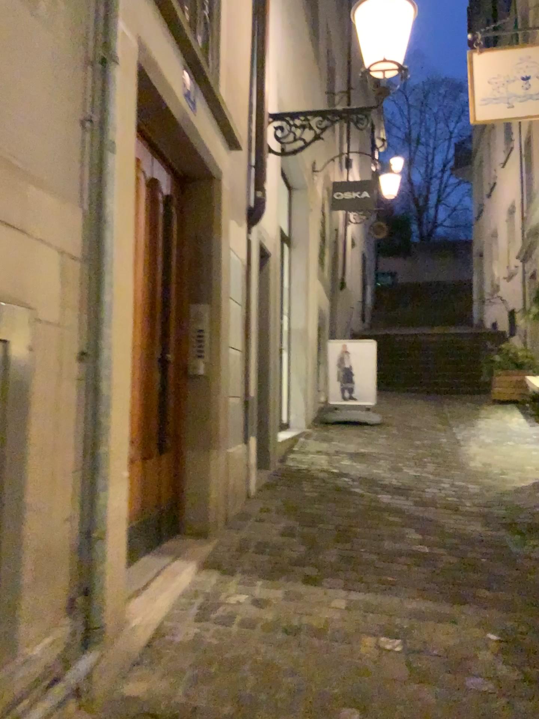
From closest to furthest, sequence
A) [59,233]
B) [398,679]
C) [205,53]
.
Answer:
[59,233]
[398,679]
[205,53]

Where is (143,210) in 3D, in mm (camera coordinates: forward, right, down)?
(2875, -601, -677)

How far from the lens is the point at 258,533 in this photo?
3.53m

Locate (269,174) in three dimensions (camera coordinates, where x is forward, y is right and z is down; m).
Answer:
(4.75, 0.01, -1.41)

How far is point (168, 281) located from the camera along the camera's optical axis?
3338 millimetres

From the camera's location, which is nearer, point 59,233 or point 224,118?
point 59,233

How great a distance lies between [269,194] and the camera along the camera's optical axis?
482 cm

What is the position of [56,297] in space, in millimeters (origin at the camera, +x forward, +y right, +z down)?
(1665, -590, -150)

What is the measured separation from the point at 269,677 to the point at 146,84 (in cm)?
240

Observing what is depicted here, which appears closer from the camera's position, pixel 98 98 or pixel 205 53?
pixel 98 98

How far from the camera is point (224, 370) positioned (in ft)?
12.2

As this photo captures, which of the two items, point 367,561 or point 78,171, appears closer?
point 78,171

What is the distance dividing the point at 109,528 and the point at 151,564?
0.96 metres

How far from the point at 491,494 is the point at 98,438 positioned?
11.6ft

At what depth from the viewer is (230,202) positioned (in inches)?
151

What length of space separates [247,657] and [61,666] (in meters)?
0.79

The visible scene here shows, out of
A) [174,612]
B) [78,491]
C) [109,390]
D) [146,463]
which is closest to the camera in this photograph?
[78,491]

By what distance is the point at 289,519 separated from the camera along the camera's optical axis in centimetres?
382

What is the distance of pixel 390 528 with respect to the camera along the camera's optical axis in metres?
3.70

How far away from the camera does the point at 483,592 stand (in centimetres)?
281

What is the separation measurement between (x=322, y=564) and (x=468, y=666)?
1.00 m

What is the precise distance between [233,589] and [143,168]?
6.64 ft

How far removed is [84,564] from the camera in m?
1.81
